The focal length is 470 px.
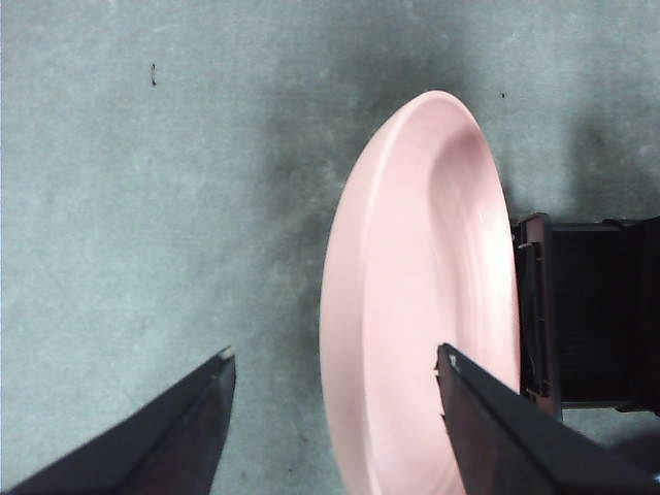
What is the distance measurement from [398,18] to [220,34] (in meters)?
0.122

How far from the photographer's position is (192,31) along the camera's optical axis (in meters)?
0.317

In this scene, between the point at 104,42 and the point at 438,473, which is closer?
the point at 438,473

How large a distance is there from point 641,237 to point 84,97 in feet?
1.168

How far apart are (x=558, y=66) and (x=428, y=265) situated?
0.180 metres

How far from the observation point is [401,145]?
0.212 m

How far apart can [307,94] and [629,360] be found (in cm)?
26.1

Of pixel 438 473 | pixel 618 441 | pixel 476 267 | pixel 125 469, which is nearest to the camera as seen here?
pixel 125 469

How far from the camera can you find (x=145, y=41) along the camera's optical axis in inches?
12.44

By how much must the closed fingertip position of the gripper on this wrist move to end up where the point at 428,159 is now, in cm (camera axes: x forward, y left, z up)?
(11.6, -4.5, 7.5)

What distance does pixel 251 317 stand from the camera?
11.76 inches

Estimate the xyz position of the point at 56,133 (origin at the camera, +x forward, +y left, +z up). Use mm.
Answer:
(308, 184, 75)

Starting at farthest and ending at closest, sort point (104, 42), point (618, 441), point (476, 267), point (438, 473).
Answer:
point (104, 42)
point (618, 441)
point (476, 267)
point (438, 473)

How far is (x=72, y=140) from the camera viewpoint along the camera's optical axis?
308 millimetres

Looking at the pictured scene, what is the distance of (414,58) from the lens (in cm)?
31.9

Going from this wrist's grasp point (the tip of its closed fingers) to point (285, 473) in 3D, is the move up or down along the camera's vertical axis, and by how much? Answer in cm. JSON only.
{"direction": "down", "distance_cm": 10.9}

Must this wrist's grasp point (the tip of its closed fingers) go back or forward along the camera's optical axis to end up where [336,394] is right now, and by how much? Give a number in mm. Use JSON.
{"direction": "forward", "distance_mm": 26}

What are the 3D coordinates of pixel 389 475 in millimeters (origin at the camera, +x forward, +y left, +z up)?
(182, -20, -88)

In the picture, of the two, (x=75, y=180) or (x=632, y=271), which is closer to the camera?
(x=632, y=271)

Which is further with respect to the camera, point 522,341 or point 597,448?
point 522,341

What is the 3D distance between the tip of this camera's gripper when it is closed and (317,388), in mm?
182

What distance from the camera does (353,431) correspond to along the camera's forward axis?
14.5 cm

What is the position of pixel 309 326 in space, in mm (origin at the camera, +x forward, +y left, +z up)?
(299, 18, -50)

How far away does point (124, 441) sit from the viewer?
81mm

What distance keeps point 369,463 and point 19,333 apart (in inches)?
10.19

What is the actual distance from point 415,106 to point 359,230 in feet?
0.241

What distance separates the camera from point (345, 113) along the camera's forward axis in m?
0.314
